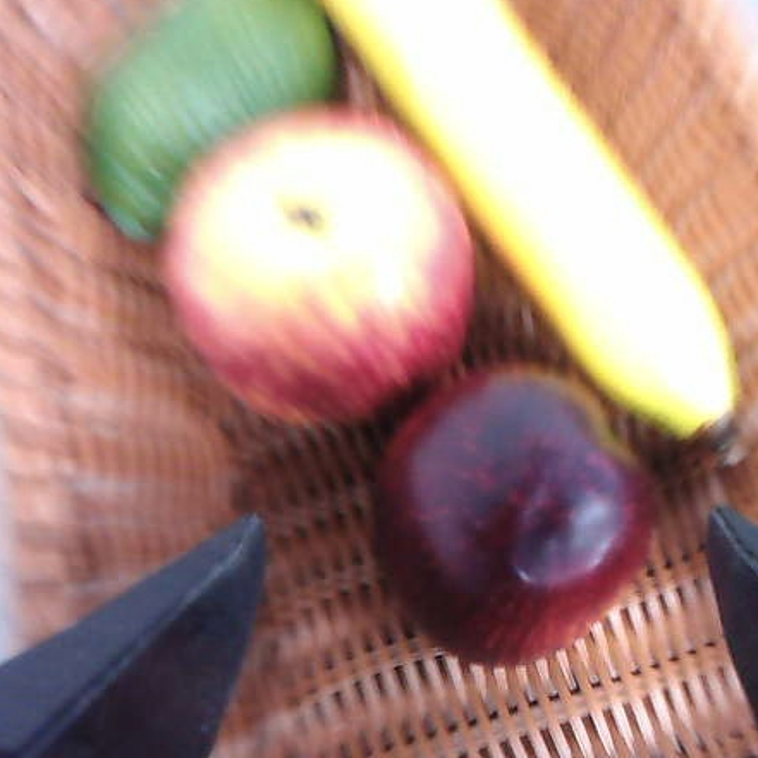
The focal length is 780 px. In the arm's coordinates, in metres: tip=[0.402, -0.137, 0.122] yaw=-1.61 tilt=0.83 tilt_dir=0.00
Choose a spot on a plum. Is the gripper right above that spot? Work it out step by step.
Plum: at (511, 526)
Where the gripper would land: (502, 570)
Gap right in the picture ≈ 0.002 m
Gap up in the picture ≈ 0.007 m
Picture right, in the arm's axes = (cos(yaw), sin(yaw)) = (cos(-1.61), sin(-1.61)) = (-0.039, -0.999)
Picture up, in the arm's axes = (-sin(yaw), cos(yaw)) = (0.999, -0.039)
Move = gap right × picture right + gap up × picture up = 0.002 × (-0.039, -0.999) + 0.007 × (0.999, -0.039) = (0.007, -0.002) m
Goal = tip + move = (0.402, -0.137) + (0.007, -0.002) = (0.409, -0.139) m
Length of the move = √(0.007² + (-0.002)²) = 0.007 m
Lined up (within 0.02 m)? 0.007 < 0.02, so yes
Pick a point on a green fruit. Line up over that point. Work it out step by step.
Green fruit: at (210, 79)
Where the gripper would land: (502, 570)
Gap right in the picture ≈ -0.072 m
Gap up in the picture ≈ 0.120 m
Picture right, in the arm's axes = (cos(yaw), sin(yaw)) = (cos(-1.61), sin(-1.61)) = (-0.039, -0.999)
Picture up, in the arm's axes = (-sin(yaw), cos(yaw)) = (0.999, -0.039)
Move = gap right × picture right + gap up × picture up = -0.072 × (-0.039, -0.999) + 0.120 × (0.999, -0.039) = (0.123, 0.067) m
Goal = tip + move = (0.402, -0.137) + (0.123, 0.067) = (0.525, -0.070) m
Length of the move = √(0.123² + 0.067²) = 0.140 m
Lined up before moving (within 0.02 m)? 0.140 ≥ 0.02, so no
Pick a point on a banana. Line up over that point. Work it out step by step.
Banana: at (511, 157)
Where the gripper would land: (502, 570)
Gap right in the picture ≈ 0.004 m
Gap up in the picture ≈ 0.102 m
Picture right, in the arm's axes = (cos(yaw), sin(yaw)) = (cos(-1.61), sin(-1.61)) = (-0.039, -0.999)
Picture up, in the arm's axes = (-sin(yaw), cos(yaw)) = (0.999, -0.039)
Move = gap right × picture right + gap up × picture up = 0.004 × (-0.039, -0.999) + 0.102 × (0.999, -0.039) = (0.102, -0.008) m
Goal = tip + move = (0.402, -0.137) + (0.102, -0.008) = (0.504, -0.145) m
Length of the move = √(0.102² + (-0.008)²) = 0.102 m
Lined up before moving (within 0.02 m)? 0.102 ≥ 0.02, so no
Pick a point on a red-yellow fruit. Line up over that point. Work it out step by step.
Red-yellow fruit: at (318, 260)
Where the gripper would land: (502, 570)
Gap right in the picture ≈ -0.036 m
Gap up in the picture ≈ 0.061 m
Picture right, in the arm's axes = (cos(yaw), sin(yaw)) = (cos(-1.61), sin(-1.61)) = (-0.039, -0.999)
Picture up, in the arm's axes = (-sin(yaw), cos(yaw)) = (0.999, -0.039)
Move = gap right × picture right + gap up × picture up = -0.036 × (-0.039, -0.999) + 0.061 × (0.999, -0.039) = (0.062, 0.034) m
Goal = tip + move = (0.402, -0.137) + (0.062, 0.034) = (0.464, -0.103) m
Length of the move = √(0.062² + 0.034²) = 0.071 m
Lined up before moving (within 0.02 m)? 0.071 ≥ 0.02, so no
